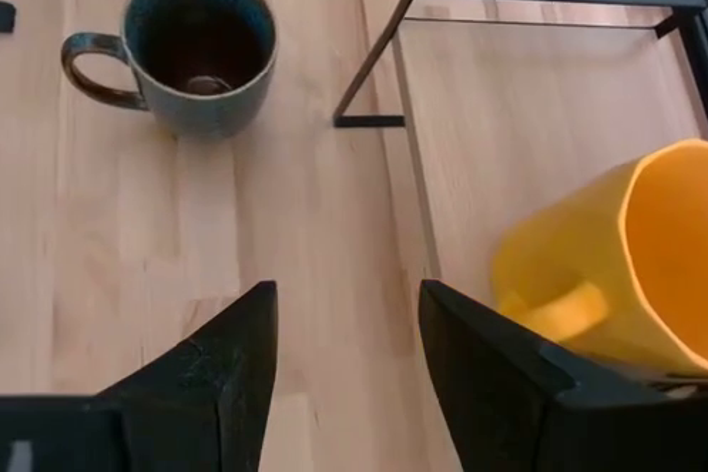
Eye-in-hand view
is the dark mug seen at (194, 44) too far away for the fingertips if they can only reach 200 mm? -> yes
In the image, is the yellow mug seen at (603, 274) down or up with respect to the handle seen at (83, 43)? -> down
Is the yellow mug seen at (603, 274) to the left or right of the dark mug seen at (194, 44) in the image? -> right
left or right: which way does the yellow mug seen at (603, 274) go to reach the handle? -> left
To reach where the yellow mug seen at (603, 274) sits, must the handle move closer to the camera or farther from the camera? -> closer
